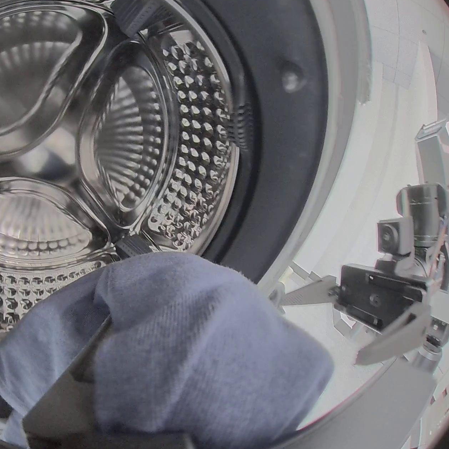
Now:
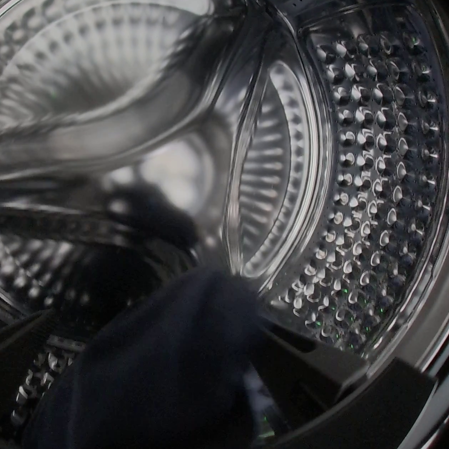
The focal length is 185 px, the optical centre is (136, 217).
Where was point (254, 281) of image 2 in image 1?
[131, 211]
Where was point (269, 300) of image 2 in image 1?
[146, 224]
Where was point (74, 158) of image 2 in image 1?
[0, 151]
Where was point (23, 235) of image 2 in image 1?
out of view
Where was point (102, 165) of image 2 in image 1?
[14, 153]
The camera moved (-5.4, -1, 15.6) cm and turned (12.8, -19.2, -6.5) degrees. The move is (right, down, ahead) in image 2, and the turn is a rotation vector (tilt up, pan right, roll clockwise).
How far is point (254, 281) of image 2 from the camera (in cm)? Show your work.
Same point in image 1: (131, 211)
Lens distortion: too large to triangulate
Estimated depth ≈ 24.1 cm
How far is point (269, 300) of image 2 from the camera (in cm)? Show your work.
Same point in image 1: (146, 224)
Lens distortion: too large to triangulate
Estimated depth ≈ 24.0 cm
